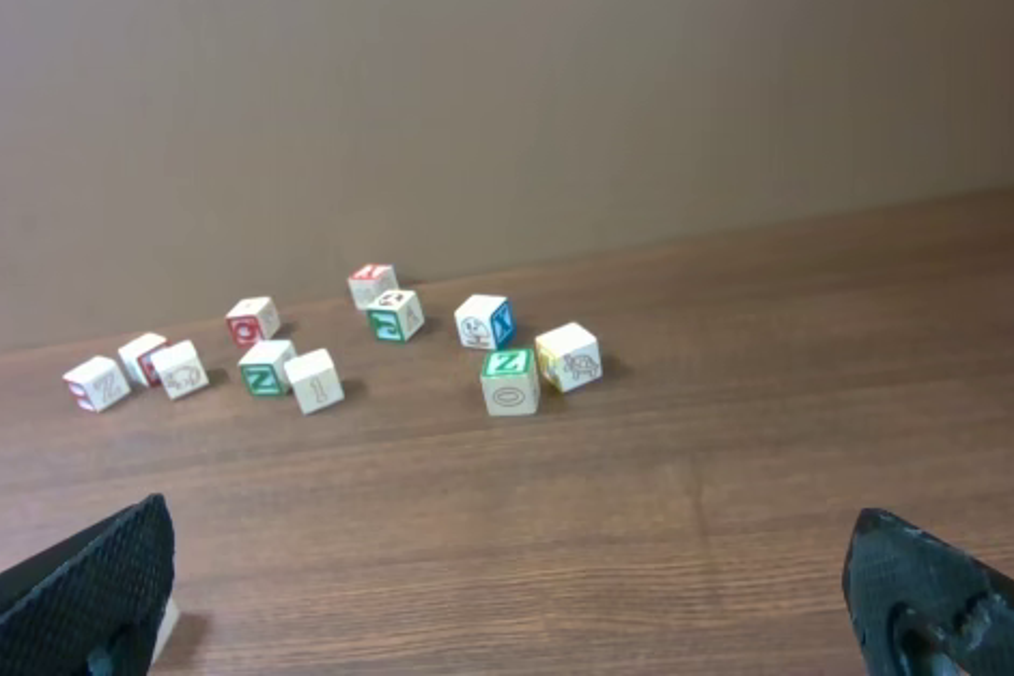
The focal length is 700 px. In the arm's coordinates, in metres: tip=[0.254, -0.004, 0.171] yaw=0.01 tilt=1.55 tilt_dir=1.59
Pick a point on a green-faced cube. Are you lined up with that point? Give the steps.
Green-faced cube: at (509, 382)
Going straight down, the gripper lands: below the picture
Gap right in the picture ≈ -0.033 m
Gap up in the picture ≈ 0.291 m
Picture right, in the arm's axes = (cos(yaw), sin(yaw)) = (cos(0.01), sin(0.01)) = (1.000, 0.010)
Picture up, in the arm's axes = (-sin(yaw), cos(yaw)) = (-0.010, 1.000)
Move = gap right × picture right + gap up × picture up = -0.033 × (1.000, 0.010) + 0.291 × (-0.010, 1.000) = (-0.036, 0.291) m
New position = tip + move = (0.254, -0.004) + (-0.036, 0.291) = (0.218, 0.287) m
Length of the move = √((-0.036)² + 0.291²) = 0.293 m
Lined up (within 0.02 m)? 0.293 ≥ 0.02, so no
